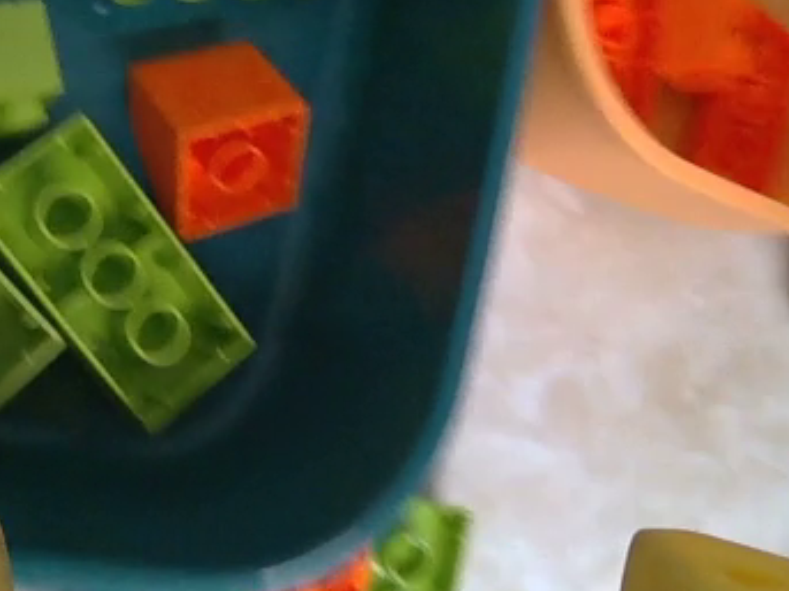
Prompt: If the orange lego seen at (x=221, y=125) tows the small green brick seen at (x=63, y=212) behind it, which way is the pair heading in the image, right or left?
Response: right

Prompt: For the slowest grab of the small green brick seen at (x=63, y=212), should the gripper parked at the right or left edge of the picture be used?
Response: right

